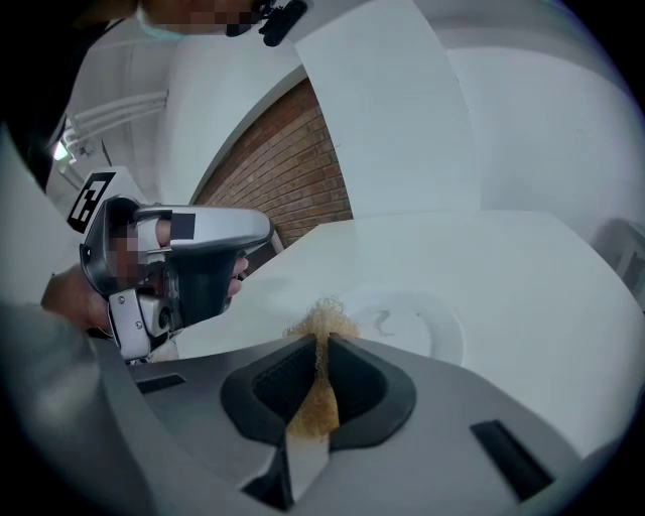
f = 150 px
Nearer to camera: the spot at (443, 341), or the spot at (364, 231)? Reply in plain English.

Looks like the spot at (443, 341).

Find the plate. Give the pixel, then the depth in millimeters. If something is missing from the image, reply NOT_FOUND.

(407, 320), 156 mm

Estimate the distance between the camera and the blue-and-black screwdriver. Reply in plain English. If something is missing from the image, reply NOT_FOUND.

NOT_FOUND

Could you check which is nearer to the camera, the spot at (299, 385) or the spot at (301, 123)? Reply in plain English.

Should be the spot at (299, 385).

